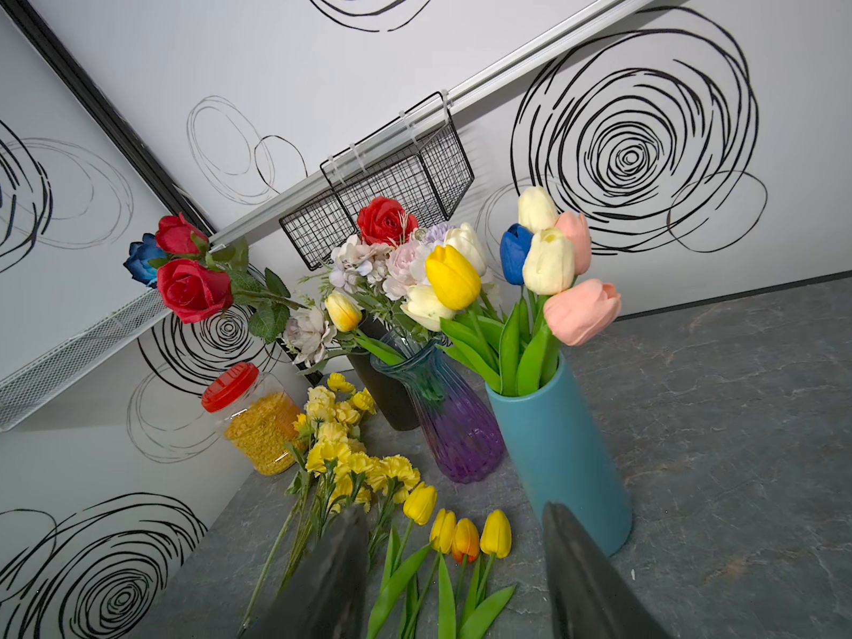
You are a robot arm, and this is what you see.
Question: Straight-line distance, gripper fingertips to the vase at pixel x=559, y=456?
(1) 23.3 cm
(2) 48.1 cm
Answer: 1

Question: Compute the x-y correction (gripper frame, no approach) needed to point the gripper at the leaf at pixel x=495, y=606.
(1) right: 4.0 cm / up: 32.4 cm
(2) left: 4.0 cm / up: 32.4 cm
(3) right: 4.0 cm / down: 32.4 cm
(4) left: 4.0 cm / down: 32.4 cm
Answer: 3

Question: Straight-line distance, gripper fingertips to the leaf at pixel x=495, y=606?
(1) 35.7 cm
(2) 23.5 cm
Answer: 1

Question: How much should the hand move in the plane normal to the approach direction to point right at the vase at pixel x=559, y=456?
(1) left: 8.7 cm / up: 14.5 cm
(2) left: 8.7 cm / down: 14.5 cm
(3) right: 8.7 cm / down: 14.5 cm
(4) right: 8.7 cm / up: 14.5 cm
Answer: 3

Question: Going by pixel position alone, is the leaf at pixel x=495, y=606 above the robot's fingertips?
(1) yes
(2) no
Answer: 2

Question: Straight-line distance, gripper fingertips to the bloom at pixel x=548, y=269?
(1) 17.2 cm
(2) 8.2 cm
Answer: 1

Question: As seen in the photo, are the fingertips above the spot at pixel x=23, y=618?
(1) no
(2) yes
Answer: 2

